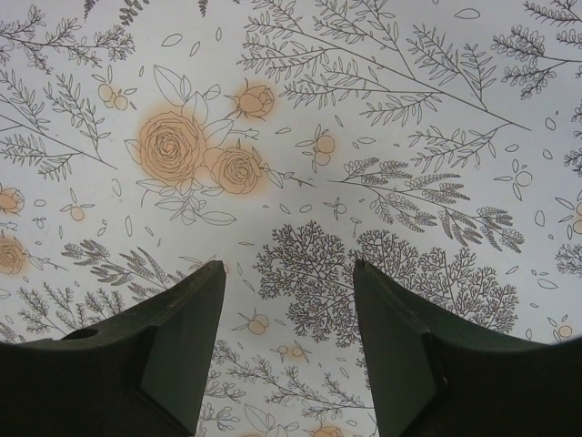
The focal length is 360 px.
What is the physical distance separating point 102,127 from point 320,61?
0.432 ft

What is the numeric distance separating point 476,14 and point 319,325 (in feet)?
0.616

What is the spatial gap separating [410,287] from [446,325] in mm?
135

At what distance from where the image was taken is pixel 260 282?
22.0 centimetres

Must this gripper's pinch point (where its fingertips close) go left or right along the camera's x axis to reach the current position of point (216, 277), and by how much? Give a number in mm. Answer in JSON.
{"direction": "left", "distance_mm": 27}

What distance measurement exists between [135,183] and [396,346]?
18.1 cm

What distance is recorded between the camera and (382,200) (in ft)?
0.654

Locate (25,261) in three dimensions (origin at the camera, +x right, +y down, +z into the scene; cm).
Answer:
(-17.9, 2.6, 23.7)

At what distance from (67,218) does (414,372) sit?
228 millimetres

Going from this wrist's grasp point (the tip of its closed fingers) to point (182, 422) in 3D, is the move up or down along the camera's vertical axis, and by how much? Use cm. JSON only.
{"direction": "down", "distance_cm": 3.4}

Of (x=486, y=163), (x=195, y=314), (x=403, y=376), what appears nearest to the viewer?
(x=403, y=376)

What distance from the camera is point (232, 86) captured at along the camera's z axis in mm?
194

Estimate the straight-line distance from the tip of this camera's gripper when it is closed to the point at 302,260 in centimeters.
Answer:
6.5

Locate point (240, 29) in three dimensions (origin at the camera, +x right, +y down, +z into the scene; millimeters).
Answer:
(-27, -101, 187)

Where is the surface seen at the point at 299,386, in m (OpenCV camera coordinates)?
(0.005, 0.108, 0.235)

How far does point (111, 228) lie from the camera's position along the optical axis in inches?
8.80

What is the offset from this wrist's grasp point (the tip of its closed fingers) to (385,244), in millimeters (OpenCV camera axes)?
(55, -7, 56)

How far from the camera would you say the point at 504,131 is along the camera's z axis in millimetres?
183

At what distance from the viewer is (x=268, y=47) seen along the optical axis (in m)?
0.187

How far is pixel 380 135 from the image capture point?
0.191m

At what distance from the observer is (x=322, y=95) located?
19.0 centimetres

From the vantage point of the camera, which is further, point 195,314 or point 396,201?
point 396,201

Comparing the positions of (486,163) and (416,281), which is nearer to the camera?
(486,163)

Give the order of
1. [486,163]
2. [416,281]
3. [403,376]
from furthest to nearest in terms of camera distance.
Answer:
1. [416,281]
2. [486,163]
3. [403,376]

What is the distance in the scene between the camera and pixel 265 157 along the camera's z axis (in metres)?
0.201

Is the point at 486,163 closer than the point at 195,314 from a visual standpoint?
No

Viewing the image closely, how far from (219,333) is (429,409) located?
183 millimetres
